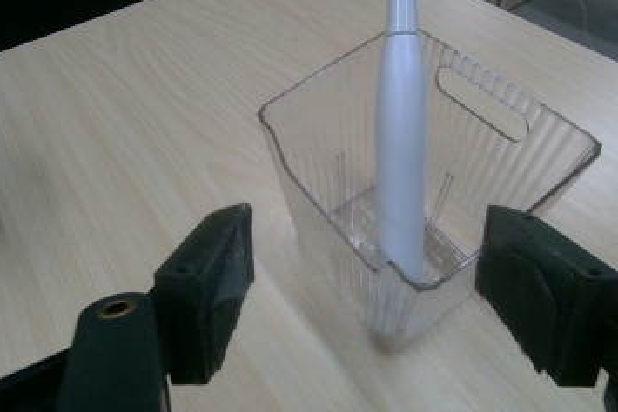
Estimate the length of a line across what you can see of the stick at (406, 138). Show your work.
Real size ≈ 2.2 cm
Edges: (376, 138), (425, 138)
Apparent size = 425 - 376 = 49 px
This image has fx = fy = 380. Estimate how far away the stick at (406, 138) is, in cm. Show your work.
Distance = focal length * real size / apparent size = 380 * 2.2 / 49 = 17.1 cm
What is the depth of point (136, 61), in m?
0.37
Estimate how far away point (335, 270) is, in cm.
20.2
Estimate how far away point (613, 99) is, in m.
0.32
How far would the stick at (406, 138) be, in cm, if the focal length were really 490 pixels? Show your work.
Distance = focal length * real size / apparent size = 490 * 2.2 / 49 = 22.0 cm
